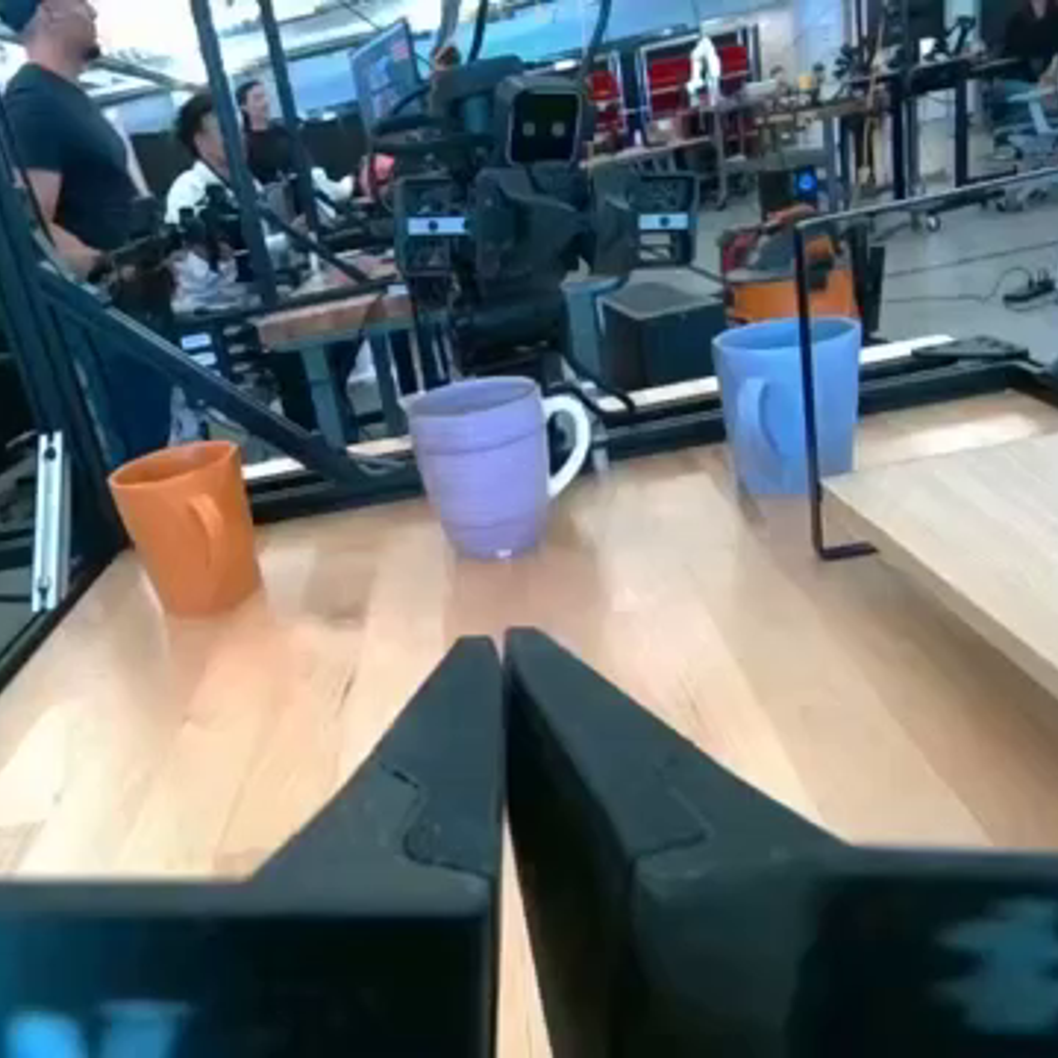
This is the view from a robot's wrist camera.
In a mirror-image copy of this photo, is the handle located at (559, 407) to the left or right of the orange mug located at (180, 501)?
Left.
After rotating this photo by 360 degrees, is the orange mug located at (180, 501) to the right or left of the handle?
Left.
